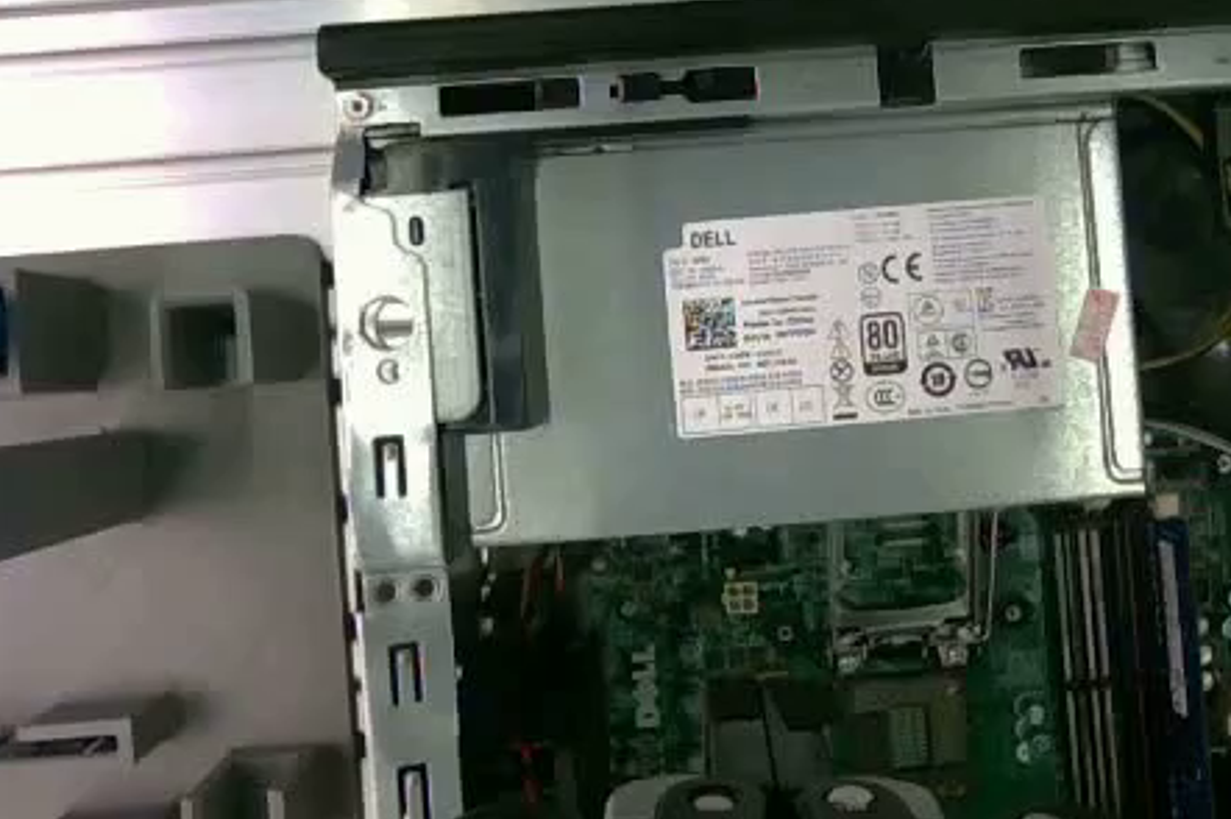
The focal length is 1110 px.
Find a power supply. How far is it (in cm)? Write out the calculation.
Location: (811, 332)
Edge pixels: (545, 339), (1081, 299)
Size in pixels = sqrt((1081 - 545)**2 + (339 - 299)**2) = 537 px
True size ~ 10.8 cm
Depth = focal length * true size / size in pixels = 1110 * 10.8 / 537 = 22.3 cm
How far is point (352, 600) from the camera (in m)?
0.37
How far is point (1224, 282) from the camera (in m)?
0.37
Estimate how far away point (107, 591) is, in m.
0.36
